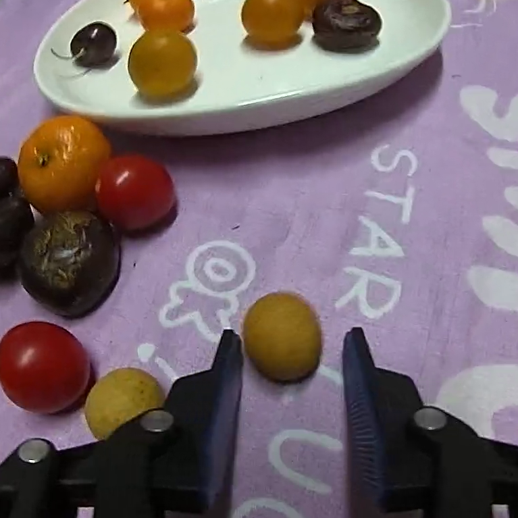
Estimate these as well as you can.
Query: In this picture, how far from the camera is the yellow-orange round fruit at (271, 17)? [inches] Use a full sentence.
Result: Seen from the camera, the yellow-orange round fruit at (271, 17) lies at a depth of 8.2 in.
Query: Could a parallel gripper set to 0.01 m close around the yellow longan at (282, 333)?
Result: no
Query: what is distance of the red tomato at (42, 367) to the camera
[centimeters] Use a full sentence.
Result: The red tomato at (42, 367) lies at roughly 10.6 cm from the camera.
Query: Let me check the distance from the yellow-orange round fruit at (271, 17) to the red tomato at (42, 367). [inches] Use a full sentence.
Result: The distance separating the yellow-orange round fruit at (271, 17) and the red tomato at (42, 367) is roughly 8.0 in.
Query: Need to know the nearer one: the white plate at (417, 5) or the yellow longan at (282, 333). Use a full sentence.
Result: The white plate at (417, 5) and the yellow longan at (282, 333) differ in depth, and the closer of them is the yellow longan.
